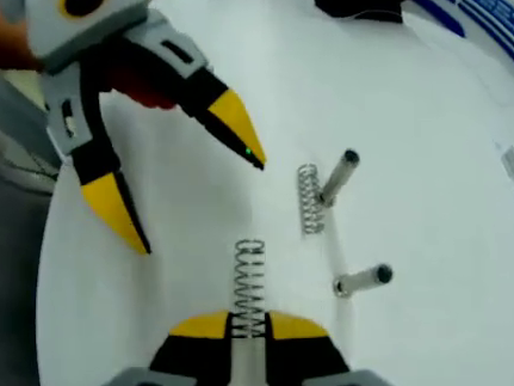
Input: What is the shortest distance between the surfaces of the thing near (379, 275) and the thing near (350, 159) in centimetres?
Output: 5.4 cm.
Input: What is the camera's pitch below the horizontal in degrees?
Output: 63°.
